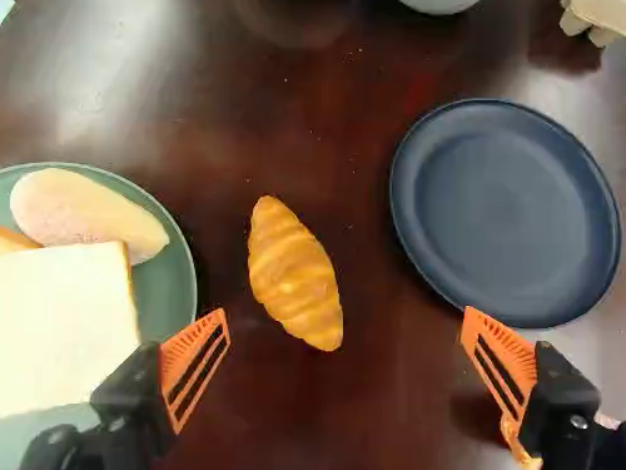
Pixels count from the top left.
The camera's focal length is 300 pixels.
sensor-to-bun located at column 87, row 213 distance ... 23 centimeters
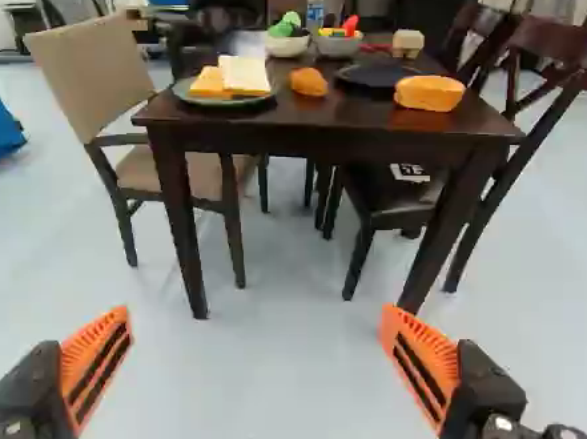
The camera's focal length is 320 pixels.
sensor-to-bench located at column 285, row 124 distance ... 66 centimeters
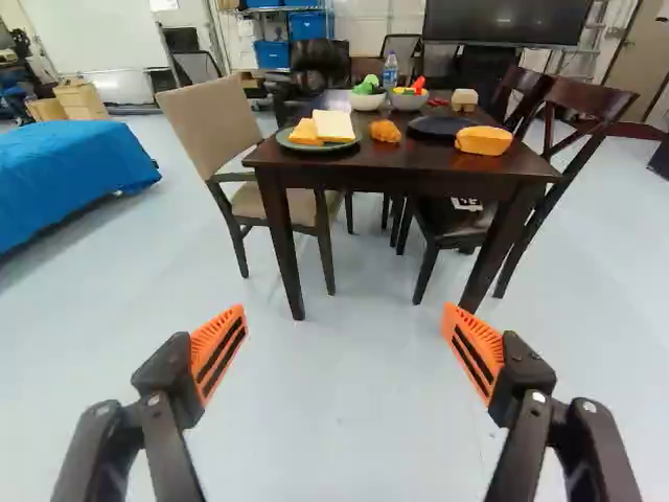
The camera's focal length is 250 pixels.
sensor-to-black plate located at column 439, row 128 distance ... 85 centimeters
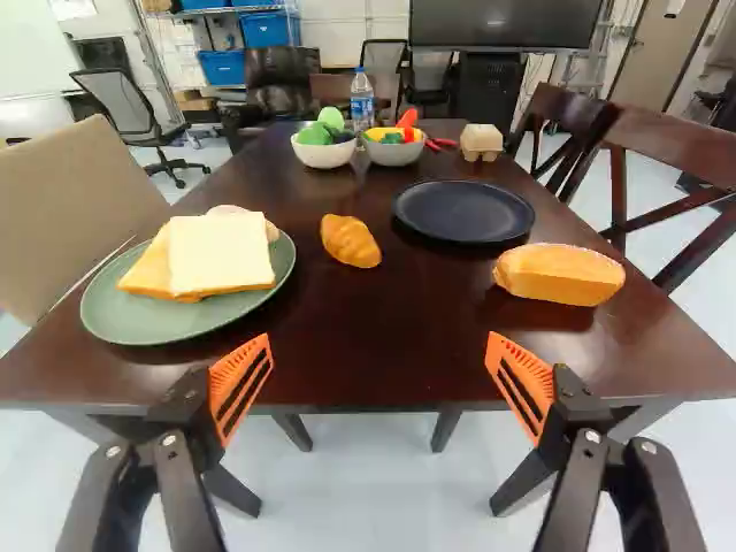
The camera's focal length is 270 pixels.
sensor-to-small golden croissant located at column 351, row 240 distance ... 39 centimeters
